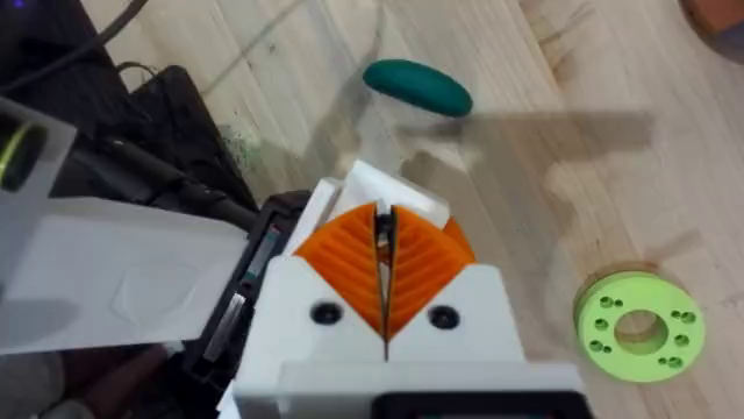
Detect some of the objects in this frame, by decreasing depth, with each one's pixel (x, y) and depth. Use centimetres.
1. green plastic ring: [677, 338], 33.4 cm
2. dark green oval object: [426, 87], 32.7 cm

